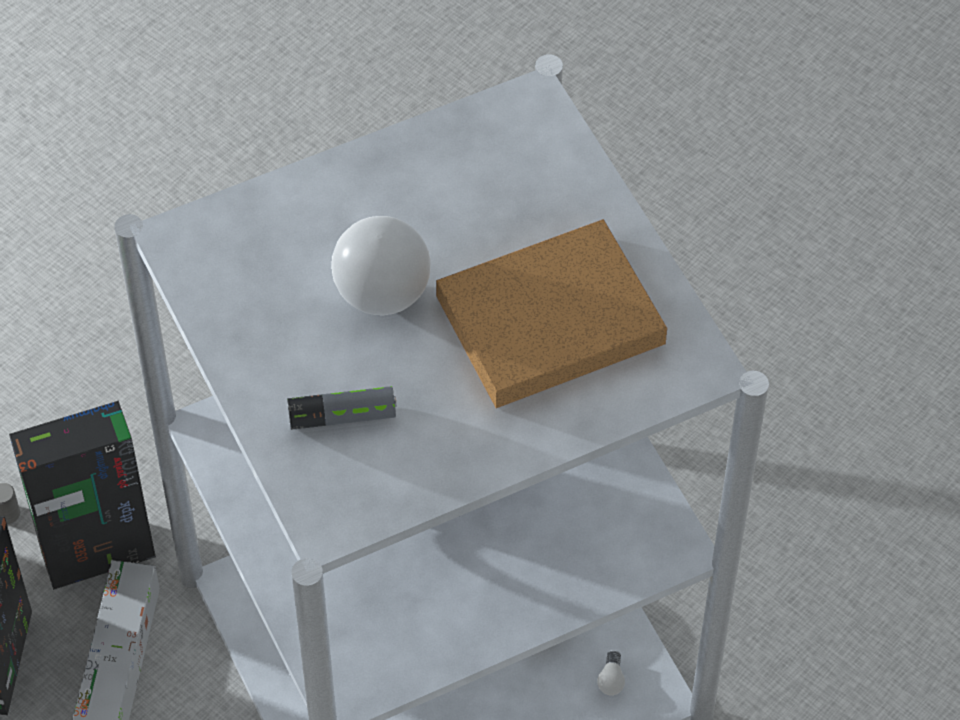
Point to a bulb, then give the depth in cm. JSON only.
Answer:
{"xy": [611, 675], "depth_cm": 223.3}

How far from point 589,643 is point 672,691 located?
0.265ft

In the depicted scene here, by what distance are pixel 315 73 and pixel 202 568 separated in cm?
55.4

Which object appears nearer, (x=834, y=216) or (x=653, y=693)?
(x=653, y=693)

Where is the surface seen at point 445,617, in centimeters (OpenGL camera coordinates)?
(-2.5, -18.9, -200.7)

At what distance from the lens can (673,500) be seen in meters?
2.062

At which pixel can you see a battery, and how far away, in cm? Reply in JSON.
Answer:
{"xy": [341, 407], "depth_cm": 178.9}

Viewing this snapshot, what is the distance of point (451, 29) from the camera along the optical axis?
2.651m

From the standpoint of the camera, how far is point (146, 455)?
7.830 ft

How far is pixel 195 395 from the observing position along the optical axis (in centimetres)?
242.0

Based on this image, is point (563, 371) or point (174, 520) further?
point (174, 520)

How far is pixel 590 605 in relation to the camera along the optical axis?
2.013m

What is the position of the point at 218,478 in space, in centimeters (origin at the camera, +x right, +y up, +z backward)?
(-19.8, -9.0, -207.2)

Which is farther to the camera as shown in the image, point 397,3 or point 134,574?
point 397,3

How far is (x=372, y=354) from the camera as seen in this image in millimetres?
1836

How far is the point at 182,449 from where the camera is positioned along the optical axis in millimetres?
2086

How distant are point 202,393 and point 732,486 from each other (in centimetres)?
65.9

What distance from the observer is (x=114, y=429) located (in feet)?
7.121

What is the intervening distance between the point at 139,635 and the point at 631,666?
1.336ft
